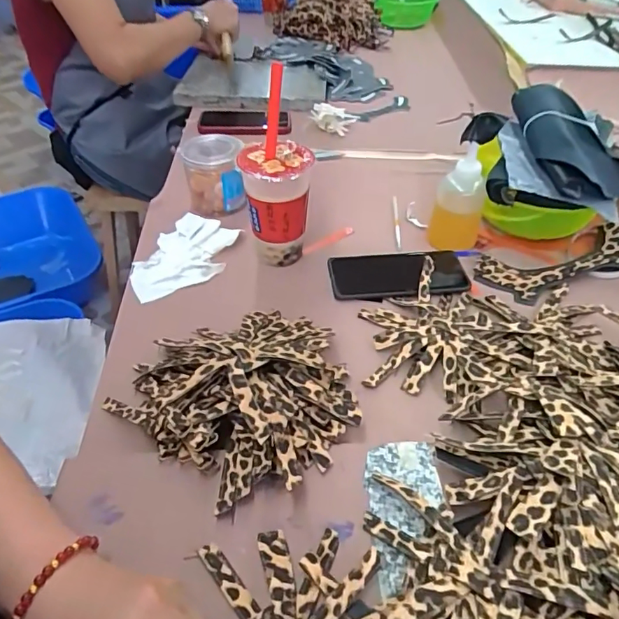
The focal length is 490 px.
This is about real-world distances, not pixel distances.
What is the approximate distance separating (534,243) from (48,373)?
3.120 feet

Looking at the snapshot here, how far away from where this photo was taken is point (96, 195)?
1.203 m

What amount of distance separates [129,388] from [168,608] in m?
0.245

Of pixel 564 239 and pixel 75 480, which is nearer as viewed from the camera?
pixel 75 480

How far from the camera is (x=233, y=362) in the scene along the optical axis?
1.378 ft

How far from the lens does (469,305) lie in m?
0.559

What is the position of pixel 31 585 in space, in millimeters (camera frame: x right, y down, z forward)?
(-158, 156, 278)

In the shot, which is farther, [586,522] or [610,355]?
[610,355]

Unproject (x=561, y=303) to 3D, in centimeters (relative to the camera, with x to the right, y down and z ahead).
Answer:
(28.6, -0.7, 55.6)

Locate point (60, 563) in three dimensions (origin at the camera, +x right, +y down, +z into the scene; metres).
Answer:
(-0.149, 0.152, 0.293)

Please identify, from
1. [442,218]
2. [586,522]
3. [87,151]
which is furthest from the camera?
[87,151]

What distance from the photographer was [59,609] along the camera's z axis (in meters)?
0.273

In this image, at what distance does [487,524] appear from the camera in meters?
0.355

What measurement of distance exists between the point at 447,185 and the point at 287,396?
1.126 ft

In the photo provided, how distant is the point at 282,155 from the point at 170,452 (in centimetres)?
33.9

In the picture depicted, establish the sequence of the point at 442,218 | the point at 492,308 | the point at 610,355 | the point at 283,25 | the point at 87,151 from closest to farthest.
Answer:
1. the point at 610,355
2. the point at 492,308
3. the point at 442,218
4. the point at 87,151
5. the point at 283,25

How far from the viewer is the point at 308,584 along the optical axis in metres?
0.327

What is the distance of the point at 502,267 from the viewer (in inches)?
23.99

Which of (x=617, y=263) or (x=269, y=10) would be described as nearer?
(x=617, y=263)

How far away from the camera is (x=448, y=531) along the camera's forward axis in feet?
1.146

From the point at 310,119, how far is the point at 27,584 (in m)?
0.797

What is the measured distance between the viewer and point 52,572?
286 millimetres
